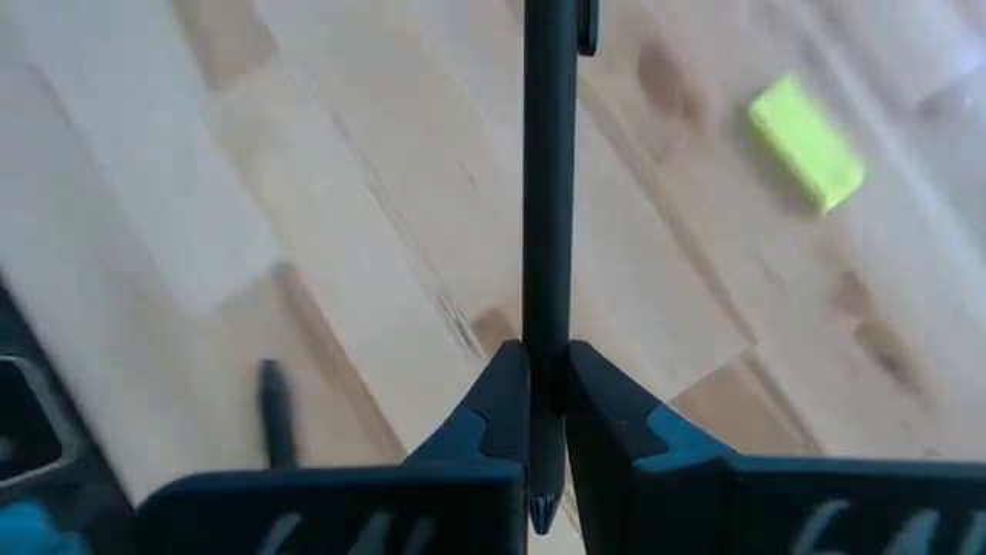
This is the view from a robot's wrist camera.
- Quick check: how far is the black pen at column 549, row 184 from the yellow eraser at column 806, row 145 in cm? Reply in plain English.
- Close to 13.5 centimetres.
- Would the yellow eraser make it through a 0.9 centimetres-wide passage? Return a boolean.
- false
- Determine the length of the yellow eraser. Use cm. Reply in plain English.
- 4.7 centimetres end to end.
